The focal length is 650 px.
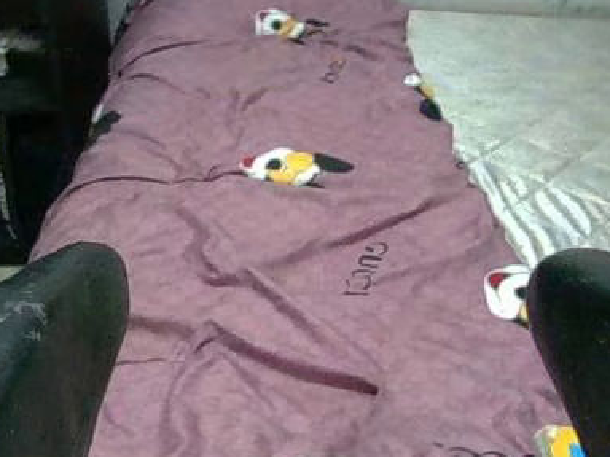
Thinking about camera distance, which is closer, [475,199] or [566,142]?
[475,199]

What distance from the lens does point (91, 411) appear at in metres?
0.090

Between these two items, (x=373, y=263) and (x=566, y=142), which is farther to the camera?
(x=566, y=142)

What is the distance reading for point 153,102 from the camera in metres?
0.859

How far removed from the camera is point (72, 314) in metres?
0.079

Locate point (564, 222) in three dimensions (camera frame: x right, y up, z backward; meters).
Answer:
(0.288, 0.007, -0.724)

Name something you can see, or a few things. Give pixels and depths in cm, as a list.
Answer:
- blanket (287, 223): 65.3 cm

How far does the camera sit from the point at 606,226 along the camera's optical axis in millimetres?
723

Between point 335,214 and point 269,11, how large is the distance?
21.81 inches

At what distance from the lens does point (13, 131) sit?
1036 mm

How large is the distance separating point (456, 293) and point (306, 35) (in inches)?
24.42

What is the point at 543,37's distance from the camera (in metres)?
1.202

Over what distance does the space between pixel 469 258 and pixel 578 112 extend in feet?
1.486

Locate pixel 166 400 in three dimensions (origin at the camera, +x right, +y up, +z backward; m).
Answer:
(-0.101, -0.126, -0.467)

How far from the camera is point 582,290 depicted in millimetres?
84

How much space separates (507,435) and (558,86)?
739 millimetres

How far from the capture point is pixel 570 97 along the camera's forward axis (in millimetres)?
993

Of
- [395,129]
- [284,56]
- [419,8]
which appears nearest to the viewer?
[395,129]
